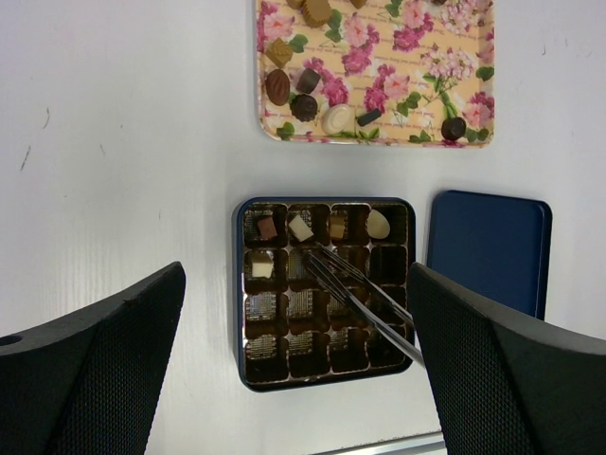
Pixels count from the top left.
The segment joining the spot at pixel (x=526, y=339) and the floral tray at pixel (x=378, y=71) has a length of 40.4 centimeters.
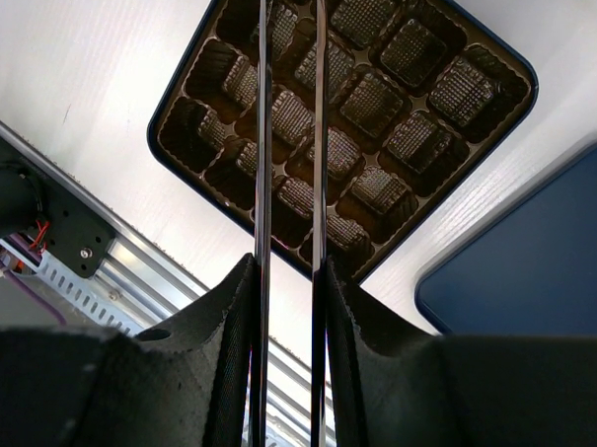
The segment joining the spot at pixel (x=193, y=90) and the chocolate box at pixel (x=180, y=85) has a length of 1.1 centimeters.
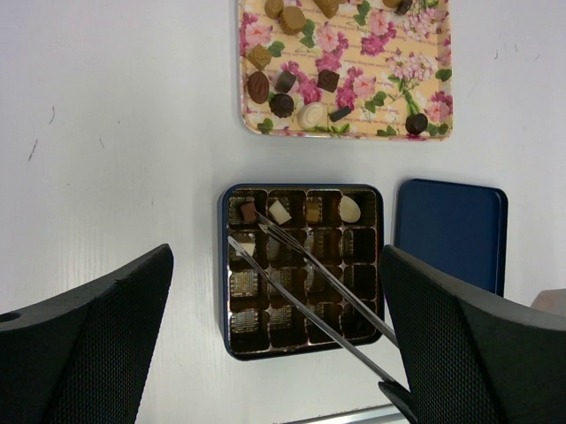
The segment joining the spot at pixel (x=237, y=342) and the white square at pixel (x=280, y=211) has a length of 15.1 centimeters.
